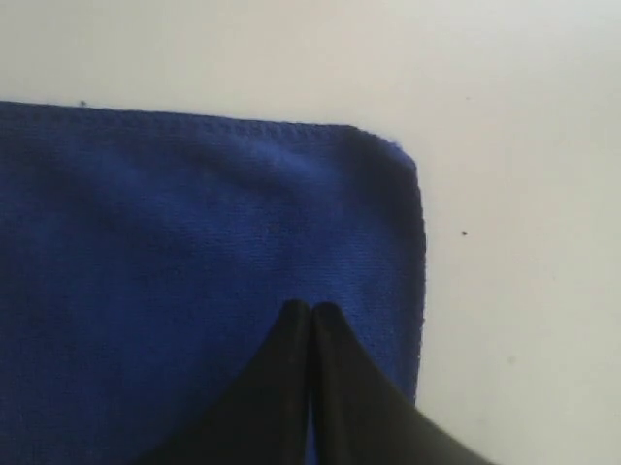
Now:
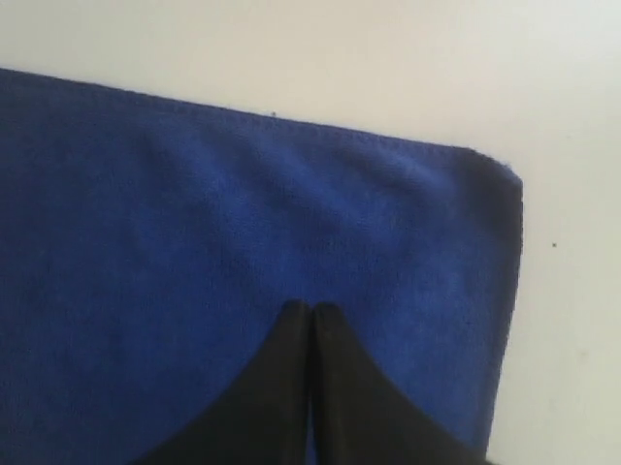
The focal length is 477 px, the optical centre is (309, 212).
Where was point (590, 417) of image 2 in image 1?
[526, 432]
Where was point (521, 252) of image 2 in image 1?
[427, 248]
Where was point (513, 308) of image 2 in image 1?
[425, 318]
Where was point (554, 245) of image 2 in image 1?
[464, 233]
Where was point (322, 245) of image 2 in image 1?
[172, 273]
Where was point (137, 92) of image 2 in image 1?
out of view
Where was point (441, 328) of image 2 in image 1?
hidden
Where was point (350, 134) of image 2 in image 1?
[193, 121]
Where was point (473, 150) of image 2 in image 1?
[355, 127]
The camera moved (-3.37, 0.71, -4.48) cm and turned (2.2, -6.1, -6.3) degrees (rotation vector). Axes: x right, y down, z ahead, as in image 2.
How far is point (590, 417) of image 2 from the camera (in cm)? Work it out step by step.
Match in image 1: (526, 432)
Lens distortion: small
Corrected for the turn = (526, 432) rotated by (-2.2, 6.1, 6.3) degrees = (567, 495)
Shift in y = 495 - 417 = 78 px
Pixels from centre = 495 - 212 = 283 px
Depth = (focal length * move down - pixels from centre * move ahead) / shift = (477 * 0.71 - 283 * (-4.48)) / 78 = (338.67 - (-1267.84)) / 78 = 1606.51 / 78 = 20.6 cm
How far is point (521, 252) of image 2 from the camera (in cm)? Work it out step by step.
Match in image 1: (427, 248)
Lens distortion: small
Corrected for the turn = (427, 248) rotated by (-2.2, 6.1, 6.3) degrees = (477, 284)
Shift in x = 477 - 521 = -44 px
Pixels from centre = 477 - 309 = 168 px
Depth = (focal length * move right - pixels from centre * move ahead) / shift = (477 * (-3.37) - 168 * (-4.48)) / (-44) = (-1607.49 - (-752.64)) / (-44) = -854.85 / (-44) = 19.4 cm
